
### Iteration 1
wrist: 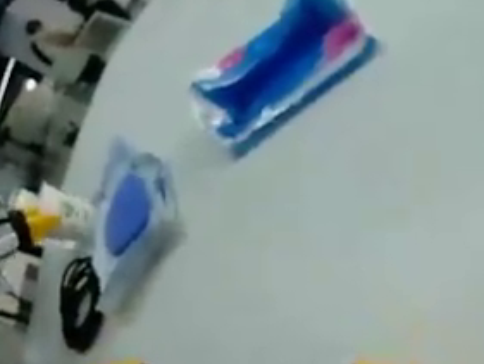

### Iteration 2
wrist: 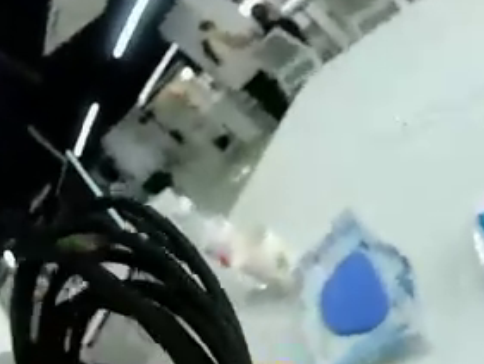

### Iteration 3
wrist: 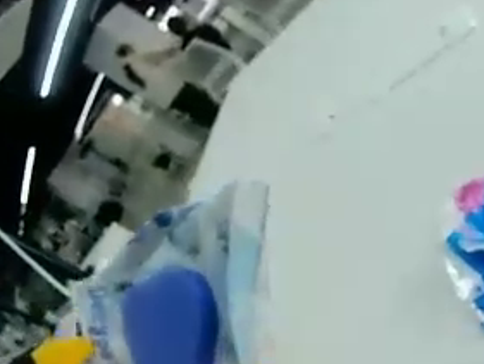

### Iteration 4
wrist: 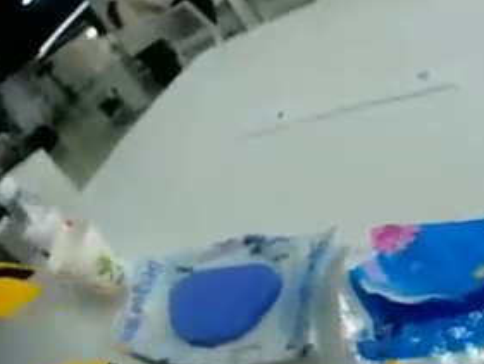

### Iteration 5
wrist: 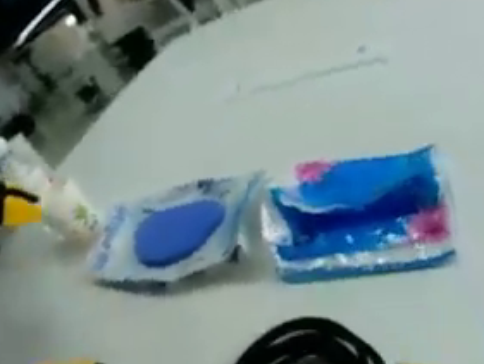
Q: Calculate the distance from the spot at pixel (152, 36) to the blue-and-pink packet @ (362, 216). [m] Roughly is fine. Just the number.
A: 3.16
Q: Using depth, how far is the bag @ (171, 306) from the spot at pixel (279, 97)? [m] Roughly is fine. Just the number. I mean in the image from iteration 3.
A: 0.62
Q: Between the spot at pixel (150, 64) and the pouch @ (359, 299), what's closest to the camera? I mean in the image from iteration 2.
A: pouch @ (359, 299)
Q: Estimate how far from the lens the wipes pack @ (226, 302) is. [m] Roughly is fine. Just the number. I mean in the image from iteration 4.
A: 0.28
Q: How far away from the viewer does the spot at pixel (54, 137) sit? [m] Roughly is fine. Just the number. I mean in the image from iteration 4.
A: 4.46
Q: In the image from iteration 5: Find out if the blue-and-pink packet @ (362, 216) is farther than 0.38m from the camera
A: no
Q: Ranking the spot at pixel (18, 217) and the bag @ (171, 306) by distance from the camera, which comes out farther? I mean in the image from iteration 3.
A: spot at pixel (18, 217)
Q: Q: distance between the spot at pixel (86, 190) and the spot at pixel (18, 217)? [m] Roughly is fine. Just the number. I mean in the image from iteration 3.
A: 1.24
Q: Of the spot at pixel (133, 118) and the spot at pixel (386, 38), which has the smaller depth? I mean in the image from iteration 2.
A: spot at pixel (386, 38)
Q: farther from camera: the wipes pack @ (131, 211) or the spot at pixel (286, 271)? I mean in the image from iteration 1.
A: wipes pack @ (131, 211)
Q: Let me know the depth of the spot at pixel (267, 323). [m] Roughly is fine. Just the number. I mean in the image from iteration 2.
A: 0.45
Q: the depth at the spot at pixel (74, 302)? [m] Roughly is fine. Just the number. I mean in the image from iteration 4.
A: 0.43
